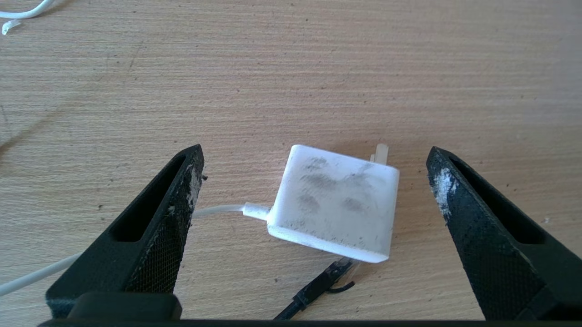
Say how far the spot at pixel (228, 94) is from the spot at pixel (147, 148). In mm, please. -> 63
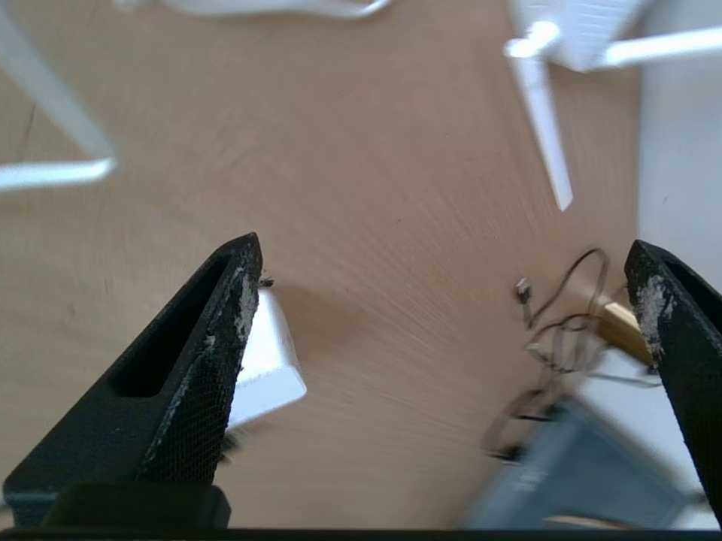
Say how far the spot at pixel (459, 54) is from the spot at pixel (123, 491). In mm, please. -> 264
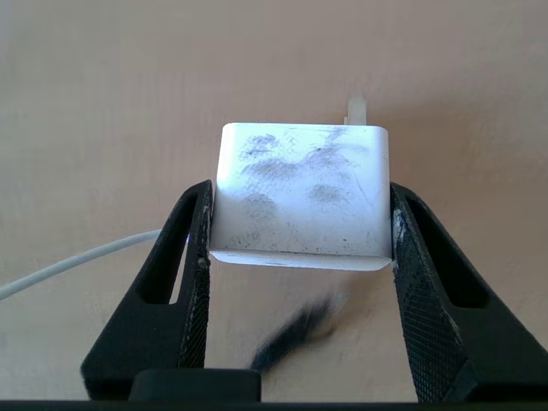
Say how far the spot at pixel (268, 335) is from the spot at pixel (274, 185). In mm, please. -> 72
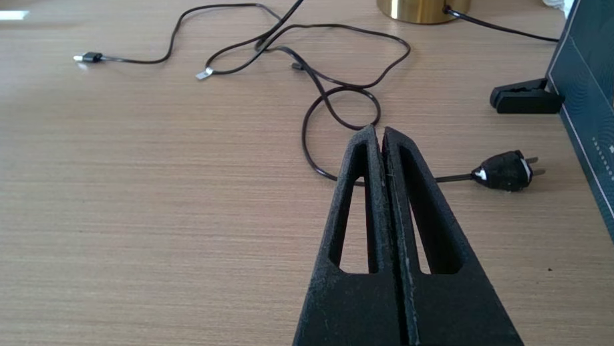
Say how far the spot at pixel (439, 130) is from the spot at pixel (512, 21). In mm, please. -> 209
